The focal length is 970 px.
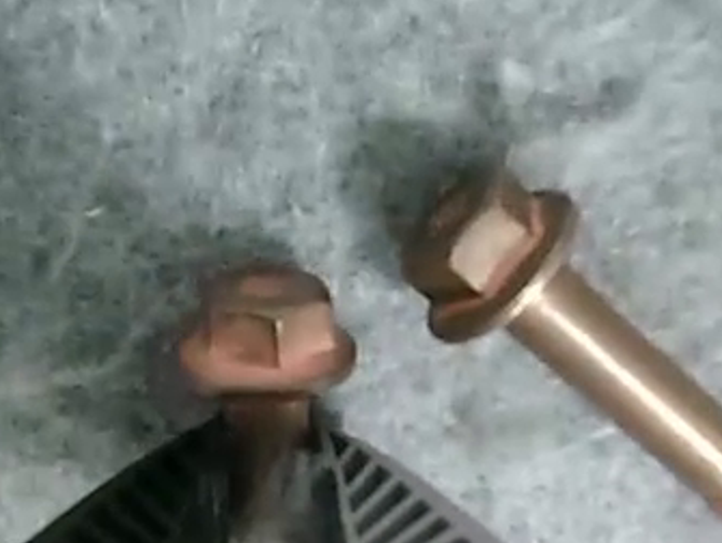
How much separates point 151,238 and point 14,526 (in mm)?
44

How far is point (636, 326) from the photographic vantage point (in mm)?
119

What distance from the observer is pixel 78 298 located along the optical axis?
4.61 inches

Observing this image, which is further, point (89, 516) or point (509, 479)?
point (509, 479)

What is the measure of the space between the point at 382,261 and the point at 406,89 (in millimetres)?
20

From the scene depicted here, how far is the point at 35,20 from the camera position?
4.28 inches

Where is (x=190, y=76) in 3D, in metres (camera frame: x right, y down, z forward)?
(-0.019, -0.022, 0.111)

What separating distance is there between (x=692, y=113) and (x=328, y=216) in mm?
42

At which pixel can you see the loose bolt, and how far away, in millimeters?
[643,397], 113 millimeters

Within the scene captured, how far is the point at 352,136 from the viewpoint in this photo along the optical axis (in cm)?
11.3

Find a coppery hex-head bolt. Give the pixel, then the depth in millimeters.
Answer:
(266, 332), 105 millimeters

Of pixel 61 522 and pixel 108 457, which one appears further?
pixel 108 457

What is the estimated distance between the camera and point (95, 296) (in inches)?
4.61

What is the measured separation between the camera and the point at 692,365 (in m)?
0.121

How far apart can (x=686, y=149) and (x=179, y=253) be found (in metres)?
0.060

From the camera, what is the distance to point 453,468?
124 mm

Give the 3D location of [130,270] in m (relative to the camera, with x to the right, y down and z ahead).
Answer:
(-0.028, 0.000, 0.116)

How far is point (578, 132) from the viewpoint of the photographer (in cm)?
11.3
